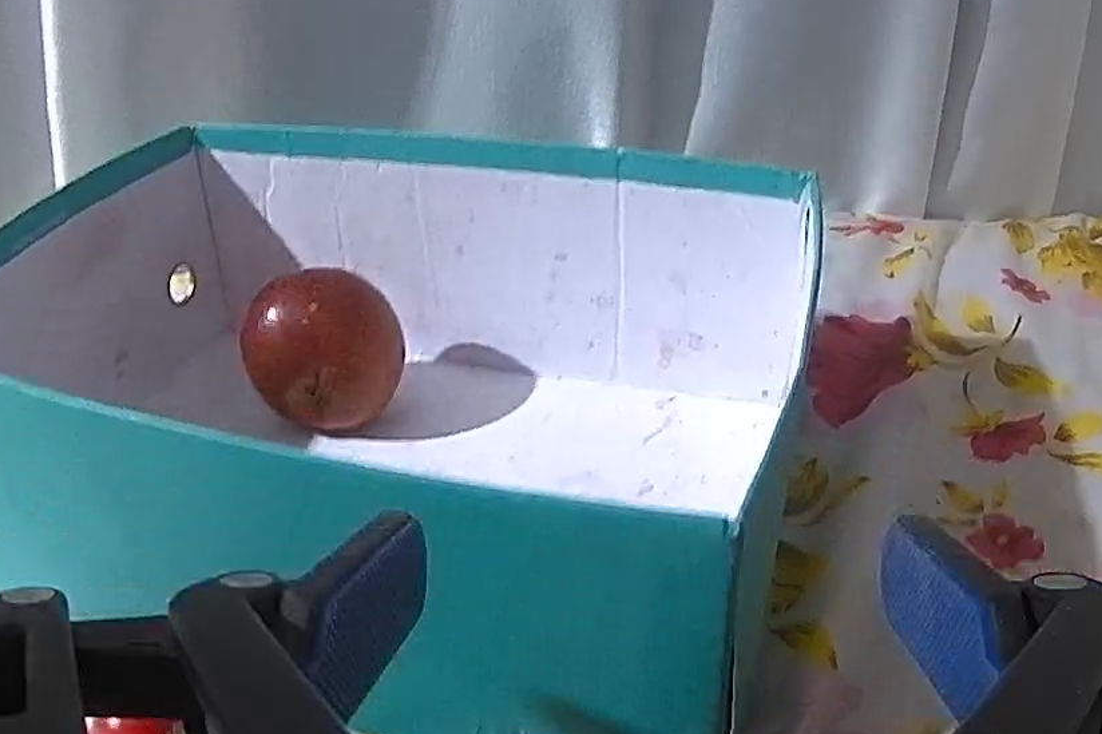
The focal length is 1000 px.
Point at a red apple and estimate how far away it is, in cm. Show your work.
Position in the image: (320, 329)
Endpoints: (249, 310), (398, 384)
Size in the image = √((398 - 249)² + (384 - 310)²) = 166 px
True size ≈ 6.6 cm
Distance from the camera = focal length · true size / size in the image = 1000 · 6.6 / 166 = 39.8 cm
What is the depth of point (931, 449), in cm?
39.4
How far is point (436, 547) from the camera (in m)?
0.214
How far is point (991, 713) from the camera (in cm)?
6.9
